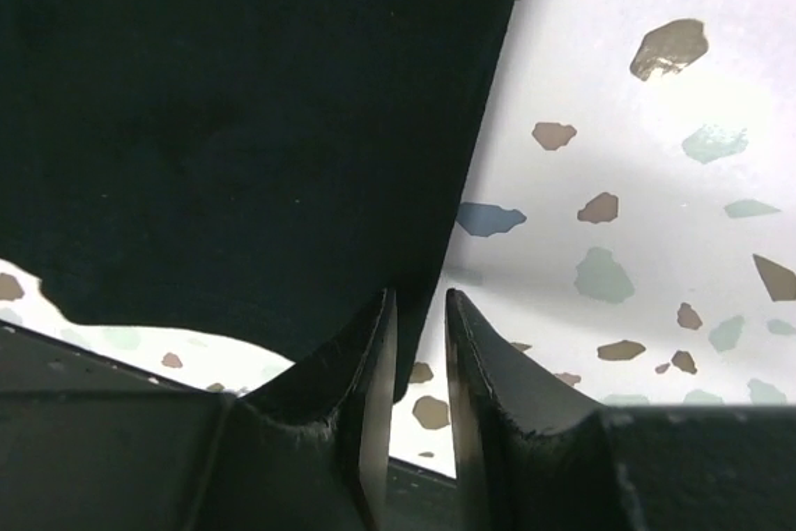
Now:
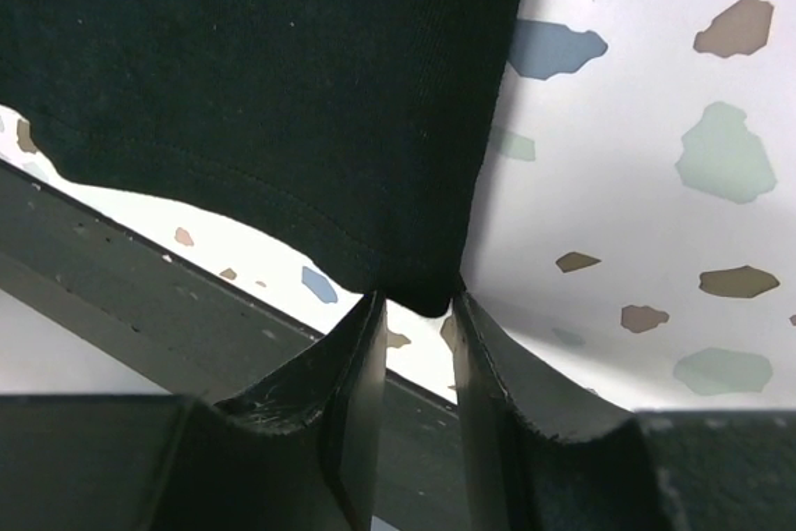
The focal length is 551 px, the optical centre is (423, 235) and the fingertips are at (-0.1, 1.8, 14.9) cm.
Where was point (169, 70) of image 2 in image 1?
[184, 229]
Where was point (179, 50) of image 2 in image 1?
[196, 215]
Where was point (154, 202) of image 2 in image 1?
[152, 333]
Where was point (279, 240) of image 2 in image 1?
[275, 352]
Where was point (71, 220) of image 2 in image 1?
[47, 357]
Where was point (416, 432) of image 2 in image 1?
[392, 498]
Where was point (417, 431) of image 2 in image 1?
[393, 496]
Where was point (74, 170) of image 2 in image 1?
[83, 314]
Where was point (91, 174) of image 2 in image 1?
[100, 315]
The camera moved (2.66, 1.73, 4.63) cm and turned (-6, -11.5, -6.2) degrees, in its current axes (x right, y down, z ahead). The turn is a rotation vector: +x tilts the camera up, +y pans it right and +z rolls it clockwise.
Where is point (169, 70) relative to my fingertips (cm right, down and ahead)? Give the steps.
In image 1: (184, 229)
Lens distortion: small
Without the rotation = (184, 229) rotated by (6, 11.5, 6.2) degrees = (310, 154)
Disparity in x = 310 - 169 = 141 px
Pixels from centre = 310 - 423 = -113 px
Depth = (focal length * move right - pixels from centre * move ahead) / disparity = (551 * 2.66 - (-113) * 4.63) / 141 = (1465.66 - (-523.19)) / 141 = 1988.85 / 141 = 14.1 cm
Right of the camera = (x - centre x) * depth / focal length = (169 - 423) * 14.1 / 551 = -6.5 cm
Down from the camera = (y - centre y) * depth / focal length = (70 - 235) * 14.1 / 551 = -4.2 cm
Offset = (right, down, depth) - fingertips = (-6.5, -4.2, 14.1) - (-0.1, 1.8, 14.9) = (-6.4, -6.0, -0.8) cm
Between the fingers? no
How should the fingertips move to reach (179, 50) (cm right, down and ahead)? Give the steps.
In image 1: (196, 215)
Lens distortion: small
Without the rotation = (196, 215) rotated by (6, 11.5, 6.2) degrees = (321, 142)
Disparity in x = 321 - 179 = 142 px
Pixels from centre = 321 - 423 = -102 px
Depth = (focal length * move right - pixels from centre * move ahead) / disparity = (551 * 2.66 - (-102) * 4.63) / 142 = (1465.66 - (-472.26)) / 142 = 1937.92 / 142 = 13.6 cm
Right of the camera: about -6.2 cm
Down from the camera: about -4.7 cm
Offset = (right, down, depth) - fingertips = (-6.2, -4.7, 13.6) - (-0.1, 1.8, 14.9) = (-6.1, -6.5, -1.3) cm
Between the fingers? no
